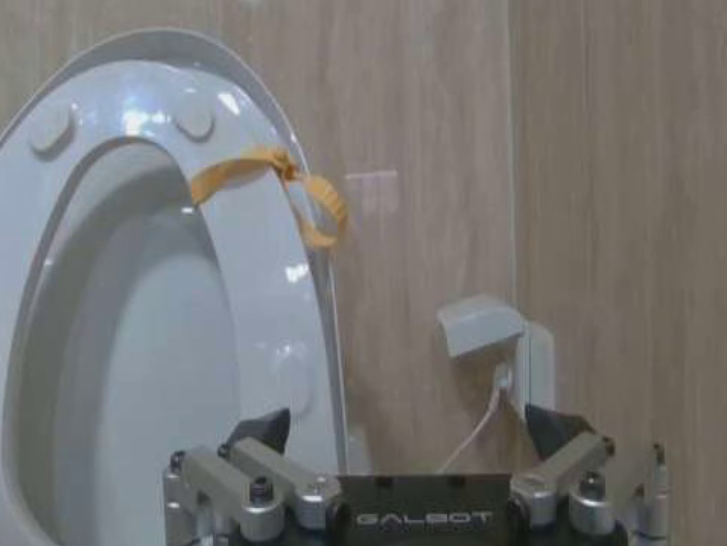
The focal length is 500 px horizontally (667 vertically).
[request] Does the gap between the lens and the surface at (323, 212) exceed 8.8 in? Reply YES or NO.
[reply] YES
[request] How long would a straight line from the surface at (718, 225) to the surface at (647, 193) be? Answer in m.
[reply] approx. 0.094 m
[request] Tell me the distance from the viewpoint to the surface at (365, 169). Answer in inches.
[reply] approx. 31.1 in
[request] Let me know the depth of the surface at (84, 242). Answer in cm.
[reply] approx. 49.0 cm
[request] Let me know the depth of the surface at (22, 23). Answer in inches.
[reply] approx. 29.9 in
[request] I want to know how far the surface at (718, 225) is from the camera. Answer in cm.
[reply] approx. 35.2 cm
